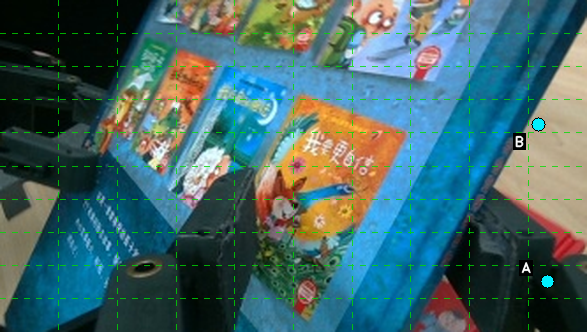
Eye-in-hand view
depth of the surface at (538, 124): 10.9 in
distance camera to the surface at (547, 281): 2.6 in
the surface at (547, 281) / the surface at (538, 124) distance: 10.1 in
